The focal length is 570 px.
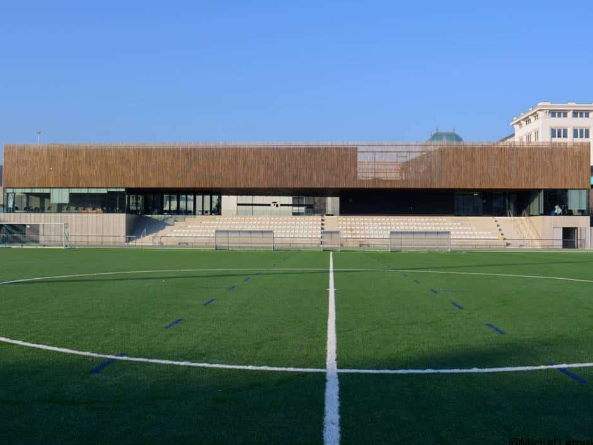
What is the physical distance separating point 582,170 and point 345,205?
994 inches

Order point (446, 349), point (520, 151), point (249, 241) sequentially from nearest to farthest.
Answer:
point (446, 349)
point (249, 241)
point (520, 151)

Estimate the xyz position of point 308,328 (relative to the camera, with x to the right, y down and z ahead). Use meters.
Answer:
(0.20, 1.83, 9.79)

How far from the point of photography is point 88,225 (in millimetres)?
60138

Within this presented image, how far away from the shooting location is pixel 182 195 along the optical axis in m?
66.1

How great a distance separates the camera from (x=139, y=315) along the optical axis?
11.2m

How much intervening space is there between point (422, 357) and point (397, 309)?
468cm

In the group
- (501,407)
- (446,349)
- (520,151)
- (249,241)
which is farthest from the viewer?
(520,151)

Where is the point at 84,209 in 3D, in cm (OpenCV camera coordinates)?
(-2294, -145, 6155)

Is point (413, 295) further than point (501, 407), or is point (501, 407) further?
point (413, 295)

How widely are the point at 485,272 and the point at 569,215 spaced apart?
40.0 m

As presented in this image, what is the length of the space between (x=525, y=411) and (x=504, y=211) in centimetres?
6395

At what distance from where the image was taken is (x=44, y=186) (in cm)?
6181

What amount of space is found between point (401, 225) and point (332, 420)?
5705cm

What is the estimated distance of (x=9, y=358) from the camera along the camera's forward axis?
24.5 ft

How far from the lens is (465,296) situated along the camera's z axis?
14705 mm

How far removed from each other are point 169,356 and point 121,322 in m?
3.14

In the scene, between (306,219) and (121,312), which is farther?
(306,219)

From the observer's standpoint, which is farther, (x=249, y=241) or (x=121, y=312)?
(x=249, y=241)

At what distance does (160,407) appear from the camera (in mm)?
5498

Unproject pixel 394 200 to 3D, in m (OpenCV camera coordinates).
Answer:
(11.30, -2.58, 65.71)

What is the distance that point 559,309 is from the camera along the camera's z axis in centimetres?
1247

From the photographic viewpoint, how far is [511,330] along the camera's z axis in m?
9.78
